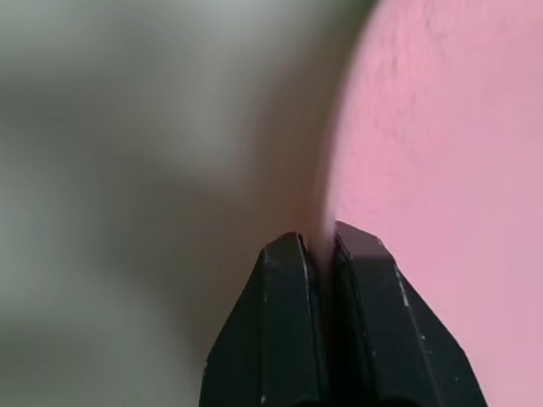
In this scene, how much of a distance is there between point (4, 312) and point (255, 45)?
9.4 centimetres

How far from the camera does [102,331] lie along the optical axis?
4.08 inches

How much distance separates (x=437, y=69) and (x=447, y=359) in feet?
0.28

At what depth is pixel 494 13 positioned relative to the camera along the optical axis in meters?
0.14

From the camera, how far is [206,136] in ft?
0.42

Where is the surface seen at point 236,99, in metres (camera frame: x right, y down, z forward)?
(-0.009, -0.028, 0.135)

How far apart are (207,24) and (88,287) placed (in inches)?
2.99

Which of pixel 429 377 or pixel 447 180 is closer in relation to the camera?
pixel 429 377

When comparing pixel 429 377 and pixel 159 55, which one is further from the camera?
pixel 159 55

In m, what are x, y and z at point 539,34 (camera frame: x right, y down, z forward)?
(0.079, -0.050, 0.148)

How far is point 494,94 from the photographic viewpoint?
0.14m

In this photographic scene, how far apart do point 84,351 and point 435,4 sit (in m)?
0.12

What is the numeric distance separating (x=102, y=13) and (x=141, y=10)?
1.0 centimetres

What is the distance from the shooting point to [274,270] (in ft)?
0.25

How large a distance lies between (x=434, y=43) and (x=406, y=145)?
0.091 ft

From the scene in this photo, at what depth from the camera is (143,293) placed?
4.35 inches

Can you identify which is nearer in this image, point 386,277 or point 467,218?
point 386,277

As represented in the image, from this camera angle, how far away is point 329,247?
8.5 cm

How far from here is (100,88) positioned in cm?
11.7

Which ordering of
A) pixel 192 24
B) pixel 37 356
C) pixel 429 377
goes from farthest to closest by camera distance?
pixel 192 24
pixel 37 356
pixel 429 377

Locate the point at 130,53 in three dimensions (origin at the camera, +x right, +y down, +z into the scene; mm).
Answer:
(-35, -37, 122)

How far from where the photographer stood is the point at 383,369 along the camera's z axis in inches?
2.44

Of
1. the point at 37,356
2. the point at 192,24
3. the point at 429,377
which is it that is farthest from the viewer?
the point at 192,24
